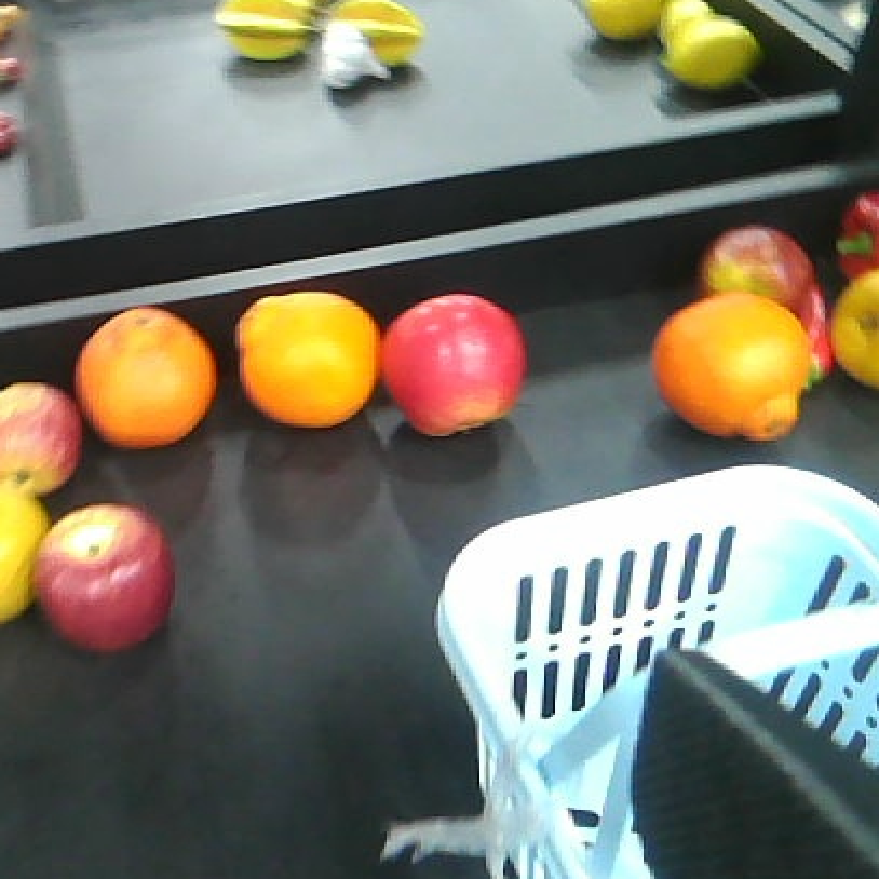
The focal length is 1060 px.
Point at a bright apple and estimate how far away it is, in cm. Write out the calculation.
Pixel: (454, 346)
Opposite edges: (387, 385), (522, 340)
Span in the image = sqrt((522 - 387)^2 + (385 - 340)^2) = 142 px
Real span: about 9.1 cm
Distance = focal length * real span / span in the image = 1060 * 9.1 / 142 = 67.9 cm
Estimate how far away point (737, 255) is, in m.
0.734
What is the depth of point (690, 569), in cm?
52.2
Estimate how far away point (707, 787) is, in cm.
10.5
